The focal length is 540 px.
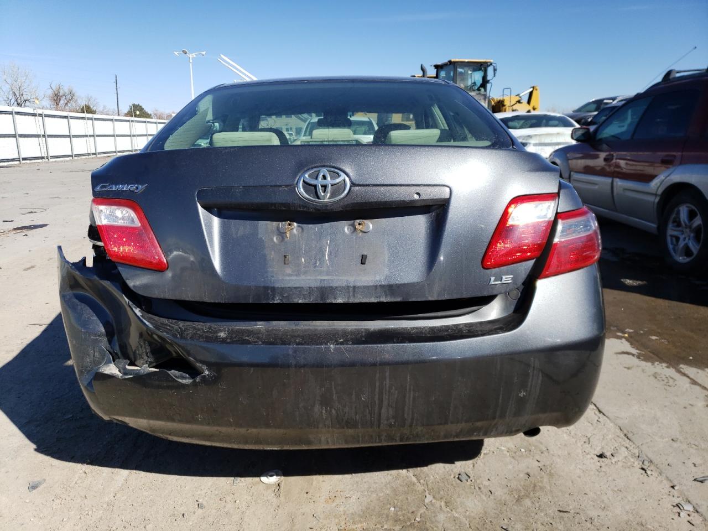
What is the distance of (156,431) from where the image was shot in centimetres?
182

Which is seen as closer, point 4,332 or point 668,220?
point 4,332

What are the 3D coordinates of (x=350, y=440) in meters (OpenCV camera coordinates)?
(-0.01, 0.57, 1.75)

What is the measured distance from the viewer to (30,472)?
223 centimetres

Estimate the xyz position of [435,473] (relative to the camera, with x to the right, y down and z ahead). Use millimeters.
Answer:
(331, 851, 2209)

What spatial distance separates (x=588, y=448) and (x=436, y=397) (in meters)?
1.10

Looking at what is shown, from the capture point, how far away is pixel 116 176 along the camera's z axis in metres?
1.84

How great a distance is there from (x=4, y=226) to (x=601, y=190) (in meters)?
7.63

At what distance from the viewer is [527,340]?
1.67 meters

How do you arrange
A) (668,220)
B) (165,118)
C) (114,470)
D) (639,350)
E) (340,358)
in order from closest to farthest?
(340,358) → (114,470) → (639,350) → (668,220) → (165,118)

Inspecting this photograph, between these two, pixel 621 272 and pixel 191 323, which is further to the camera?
pixel 621 272

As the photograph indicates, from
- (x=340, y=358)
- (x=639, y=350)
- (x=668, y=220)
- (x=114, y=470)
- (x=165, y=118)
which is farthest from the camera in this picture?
(x=165, y=118)

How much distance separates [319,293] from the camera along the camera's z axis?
170cm

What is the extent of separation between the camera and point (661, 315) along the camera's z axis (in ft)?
13.0

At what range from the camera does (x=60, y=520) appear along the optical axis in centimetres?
196

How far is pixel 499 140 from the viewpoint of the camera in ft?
7.12

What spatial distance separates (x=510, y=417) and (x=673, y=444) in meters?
1.14

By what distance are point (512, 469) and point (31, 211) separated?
9.01 metres

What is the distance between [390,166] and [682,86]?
15.2 feet

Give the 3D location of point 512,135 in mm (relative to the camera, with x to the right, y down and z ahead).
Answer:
(679, -558, 2316)

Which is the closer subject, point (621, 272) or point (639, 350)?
point (639, 350)

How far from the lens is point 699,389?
286cm

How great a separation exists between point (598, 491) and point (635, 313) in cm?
226
